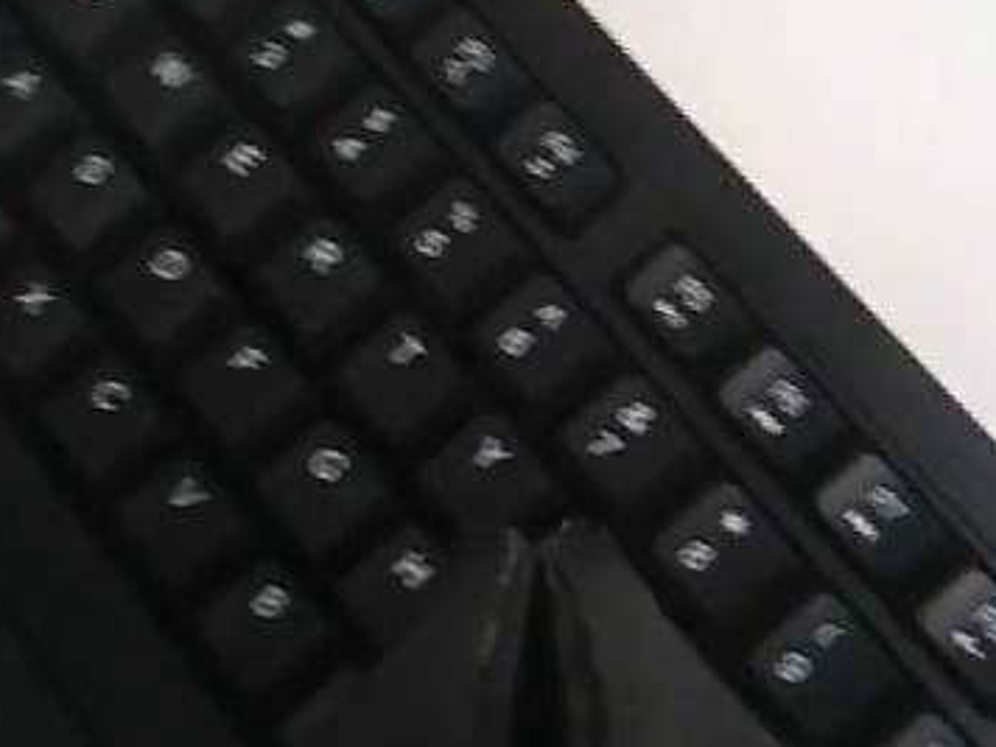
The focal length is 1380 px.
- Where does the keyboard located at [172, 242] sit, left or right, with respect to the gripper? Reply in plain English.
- left
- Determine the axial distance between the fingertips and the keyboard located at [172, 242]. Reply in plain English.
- Approximately 9.7 centimeters.
